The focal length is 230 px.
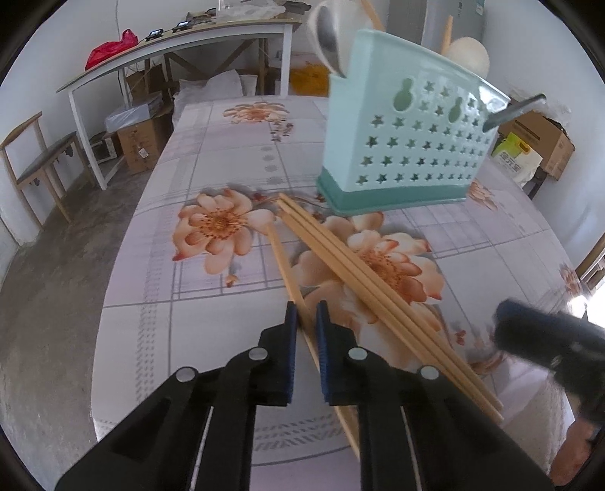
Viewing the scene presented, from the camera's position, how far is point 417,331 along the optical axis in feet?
0.38

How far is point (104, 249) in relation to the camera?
68.3 centimetres

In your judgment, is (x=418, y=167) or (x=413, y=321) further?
(x=418, y=167)

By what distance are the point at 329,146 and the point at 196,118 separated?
286 mm

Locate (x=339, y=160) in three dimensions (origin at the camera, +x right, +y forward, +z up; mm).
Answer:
(26, 158, 68)

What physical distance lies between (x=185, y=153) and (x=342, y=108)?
204 millimetres

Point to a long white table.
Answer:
[170,49]

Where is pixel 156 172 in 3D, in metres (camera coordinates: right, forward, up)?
(-0.167, 0.215, 0.093)

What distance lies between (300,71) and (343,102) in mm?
1584

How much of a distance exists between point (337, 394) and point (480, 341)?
0.399 feet

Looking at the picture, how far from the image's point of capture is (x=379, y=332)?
12.0 cm

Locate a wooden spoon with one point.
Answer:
(469,52)

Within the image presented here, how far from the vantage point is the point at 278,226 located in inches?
6.61

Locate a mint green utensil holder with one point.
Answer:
(408, 150)

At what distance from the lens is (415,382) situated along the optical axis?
62 mm

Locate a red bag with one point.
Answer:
(110, 49)

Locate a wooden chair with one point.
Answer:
(34, 162)

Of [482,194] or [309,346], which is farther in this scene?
[482,194]

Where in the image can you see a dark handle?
[514,110]

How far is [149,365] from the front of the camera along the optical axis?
0.315 ft

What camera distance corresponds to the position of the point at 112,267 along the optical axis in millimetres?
636

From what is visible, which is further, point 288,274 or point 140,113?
point 140,113

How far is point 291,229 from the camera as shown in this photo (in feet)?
0.55
